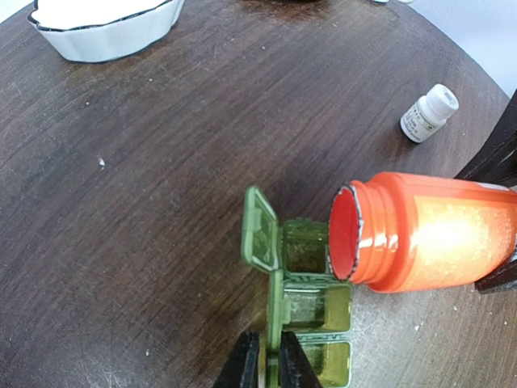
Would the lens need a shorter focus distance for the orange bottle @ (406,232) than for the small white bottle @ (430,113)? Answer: Yes
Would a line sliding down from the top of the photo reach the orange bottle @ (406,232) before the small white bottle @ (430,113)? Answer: No
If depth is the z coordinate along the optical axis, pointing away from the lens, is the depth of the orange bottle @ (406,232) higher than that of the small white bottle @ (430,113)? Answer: No
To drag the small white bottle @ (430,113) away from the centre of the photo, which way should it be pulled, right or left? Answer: Right
